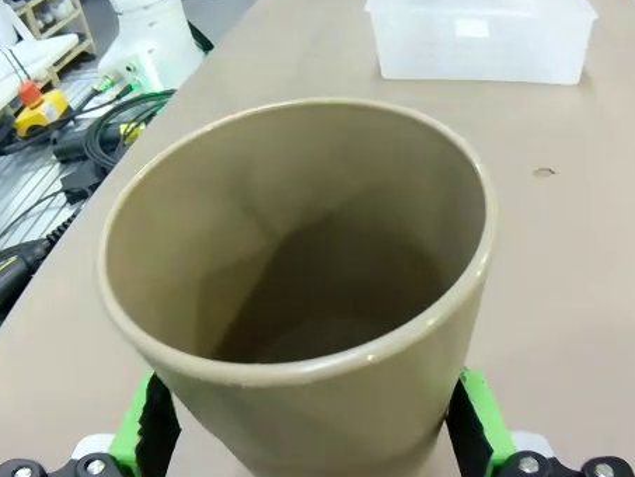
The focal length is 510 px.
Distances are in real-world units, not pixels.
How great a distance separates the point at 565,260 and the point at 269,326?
8.07 inches

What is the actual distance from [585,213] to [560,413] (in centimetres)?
14.6

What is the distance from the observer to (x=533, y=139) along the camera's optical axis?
0.37 meters

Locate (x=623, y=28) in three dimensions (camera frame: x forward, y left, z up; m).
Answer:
(0.513, -0.379, 0.255)

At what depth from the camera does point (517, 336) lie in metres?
0.25

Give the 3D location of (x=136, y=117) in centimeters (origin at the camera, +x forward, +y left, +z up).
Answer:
(73.2, 27.6, 18.5)

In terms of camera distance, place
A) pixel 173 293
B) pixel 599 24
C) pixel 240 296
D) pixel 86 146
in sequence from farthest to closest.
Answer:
pixel 86 146 > pixel 599 24 > pixel 240 296 > pixel 173 293

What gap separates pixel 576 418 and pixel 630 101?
1.054ft

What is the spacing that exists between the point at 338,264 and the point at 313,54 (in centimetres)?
43.6

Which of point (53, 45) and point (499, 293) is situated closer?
point (499, 293)

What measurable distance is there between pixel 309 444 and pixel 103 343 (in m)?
0.23

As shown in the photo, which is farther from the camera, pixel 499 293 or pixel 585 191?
pixel 585 191

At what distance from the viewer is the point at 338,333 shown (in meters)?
0.16

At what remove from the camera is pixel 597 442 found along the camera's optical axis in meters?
0.20

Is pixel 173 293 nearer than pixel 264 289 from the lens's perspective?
Yes

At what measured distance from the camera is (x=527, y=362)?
238 mm

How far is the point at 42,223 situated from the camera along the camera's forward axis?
0.62 meters

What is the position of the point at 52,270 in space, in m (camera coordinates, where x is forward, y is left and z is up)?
(0.337, 0.192, -0.024)

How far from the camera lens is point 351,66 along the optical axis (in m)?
0.50

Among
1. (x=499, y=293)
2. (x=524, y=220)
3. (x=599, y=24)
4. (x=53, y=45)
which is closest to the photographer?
(x=499, y=293)

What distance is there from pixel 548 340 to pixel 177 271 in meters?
0.20

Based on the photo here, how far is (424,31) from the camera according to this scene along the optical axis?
420 millimetres

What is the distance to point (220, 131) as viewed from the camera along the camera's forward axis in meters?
0.12
